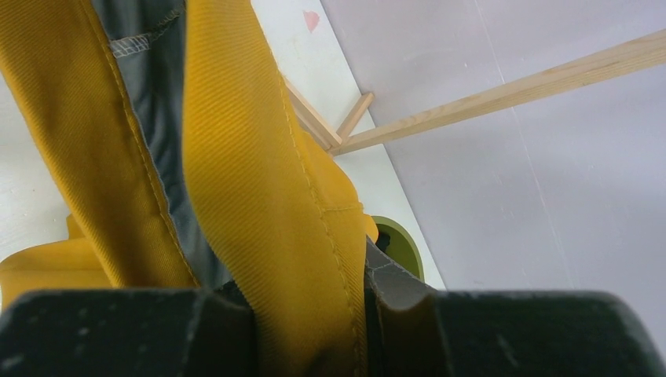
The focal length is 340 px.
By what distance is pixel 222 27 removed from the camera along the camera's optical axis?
64mm

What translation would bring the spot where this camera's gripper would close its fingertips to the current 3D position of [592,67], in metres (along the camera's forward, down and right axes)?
(0.102, -0.108, 0.197)

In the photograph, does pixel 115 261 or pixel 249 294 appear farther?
pixel 115 261

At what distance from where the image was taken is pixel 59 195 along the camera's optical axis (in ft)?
1.146

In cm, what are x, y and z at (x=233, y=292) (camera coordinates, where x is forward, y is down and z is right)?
(7.3, 2.2, -2.1)

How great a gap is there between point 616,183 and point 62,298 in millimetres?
515

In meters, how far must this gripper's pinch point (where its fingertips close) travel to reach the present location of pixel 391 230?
0.255

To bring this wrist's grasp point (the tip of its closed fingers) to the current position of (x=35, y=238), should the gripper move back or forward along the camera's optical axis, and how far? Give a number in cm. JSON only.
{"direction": "forward", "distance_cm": 18.6}

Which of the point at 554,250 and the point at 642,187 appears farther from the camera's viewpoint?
the point at 554,250

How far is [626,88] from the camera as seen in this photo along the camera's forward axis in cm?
35.2

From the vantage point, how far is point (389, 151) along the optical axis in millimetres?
626

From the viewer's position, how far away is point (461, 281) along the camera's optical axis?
654 mm

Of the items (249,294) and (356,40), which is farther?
(356,40)

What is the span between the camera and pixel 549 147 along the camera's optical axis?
43.1cm

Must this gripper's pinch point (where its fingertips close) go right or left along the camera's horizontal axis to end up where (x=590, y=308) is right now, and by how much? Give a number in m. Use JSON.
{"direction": "right", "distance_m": 0.027}

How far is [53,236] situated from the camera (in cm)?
34.4

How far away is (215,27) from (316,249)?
4.8cm

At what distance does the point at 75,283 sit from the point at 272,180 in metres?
0.214

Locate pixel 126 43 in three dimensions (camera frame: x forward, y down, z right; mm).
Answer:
(126, -55, -77)

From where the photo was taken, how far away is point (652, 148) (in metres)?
0.360

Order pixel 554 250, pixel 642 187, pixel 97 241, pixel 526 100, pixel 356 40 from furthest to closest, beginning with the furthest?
pixel 356 40
pixel 554 250
pixel 642 187
pixel 526 100
pixel 97 241

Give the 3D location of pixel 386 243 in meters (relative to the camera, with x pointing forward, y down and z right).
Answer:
(0.402, 0.063, 0.066)

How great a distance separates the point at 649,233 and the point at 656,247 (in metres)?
0.019

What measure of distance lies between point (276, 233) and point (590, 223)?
20.06 inches

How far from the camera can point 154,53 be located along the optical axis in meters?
0.133

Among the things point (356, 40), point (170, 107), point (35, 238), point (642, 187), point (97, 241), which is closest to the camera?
point (97, 241)

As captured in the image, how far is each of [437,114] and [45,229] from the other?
42.4cm
